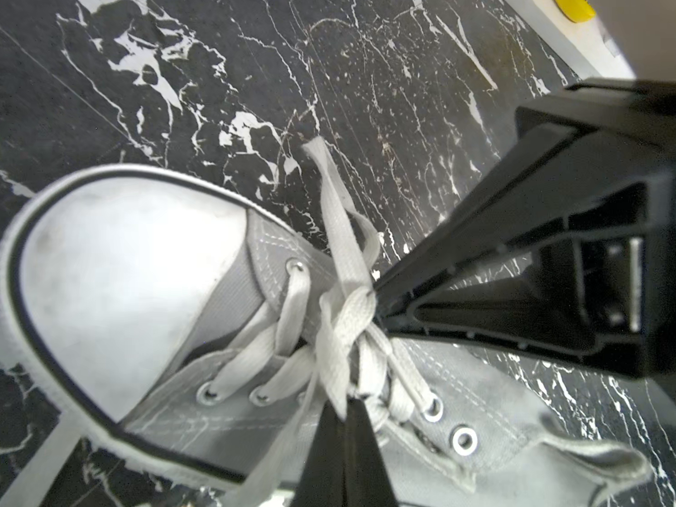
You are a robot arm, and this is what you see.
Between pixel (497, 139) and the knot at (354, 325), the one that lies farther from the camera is pixel (497, 139).
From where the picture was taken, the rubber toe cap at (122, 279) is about 0.105 m away.
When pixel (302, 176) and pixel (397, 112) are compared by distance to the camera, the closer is pixel (302, 176).
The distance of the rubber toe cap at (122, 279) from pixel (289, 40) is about 0.154 m.
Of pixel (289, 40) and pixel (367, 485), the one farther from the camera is pixel (289, 40).
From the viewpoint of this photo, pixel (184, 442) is 0.107 m away.
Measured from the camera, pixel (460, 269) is 0.093 m away.
